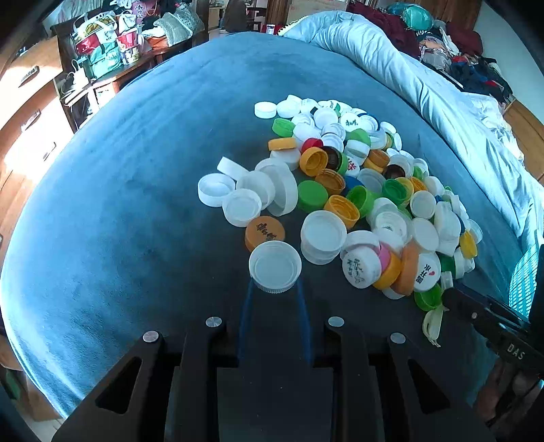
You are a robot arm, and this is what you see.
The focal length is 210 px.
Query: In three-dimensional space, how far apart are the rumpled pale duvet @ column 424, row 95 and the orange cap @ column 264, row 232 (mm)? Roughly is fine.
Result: approximately 673 millimeters
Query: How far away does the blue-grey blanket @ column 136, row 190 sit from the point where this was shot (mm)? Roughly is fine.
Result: approximately 164 millimeters
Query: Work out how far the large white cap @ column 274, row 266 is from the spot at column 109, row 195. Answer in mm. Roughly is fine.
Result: approximately 173 millimeters
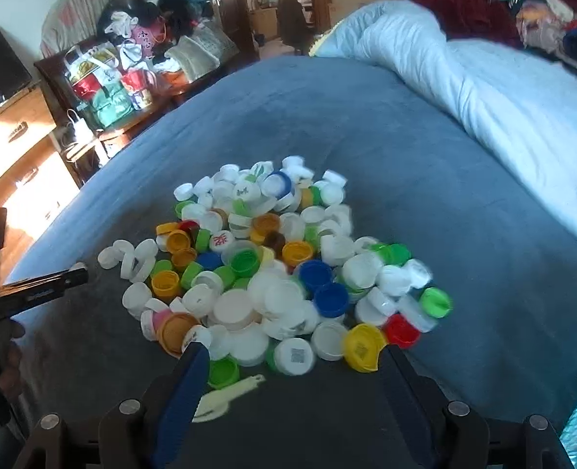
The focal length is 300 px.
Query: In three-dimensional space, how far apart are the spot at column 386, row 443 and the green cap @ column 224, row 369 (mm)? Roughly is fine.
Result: approximately 142 millimeters
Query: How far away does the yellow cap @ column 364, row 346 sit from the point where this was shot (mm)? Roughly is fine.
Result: approximately 223 millimeters
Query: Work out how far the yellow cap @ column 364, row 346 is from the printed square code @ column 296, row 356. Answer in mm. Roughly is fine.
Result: approximately 56 millimeters
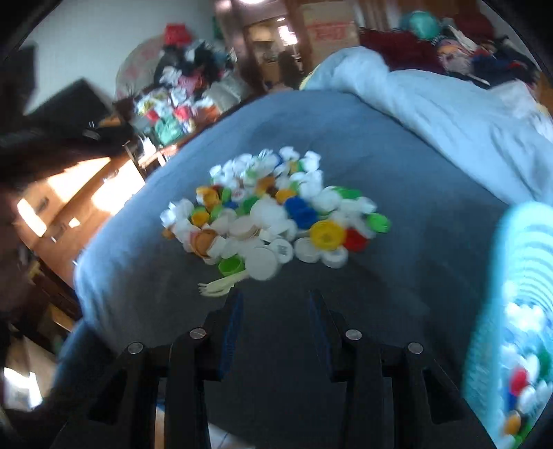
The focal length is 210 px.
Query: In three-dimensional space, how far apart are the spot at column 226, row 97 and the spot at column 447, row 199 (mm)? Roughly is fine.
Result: approximately 1751 millimeters
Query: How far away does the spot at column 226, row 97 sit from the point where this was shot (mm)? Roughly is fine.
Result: approximately 1451 millimeters
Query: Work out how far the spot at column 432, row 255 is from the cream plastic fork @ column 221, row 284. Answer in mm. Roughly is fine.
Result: approximately 268 millimeters
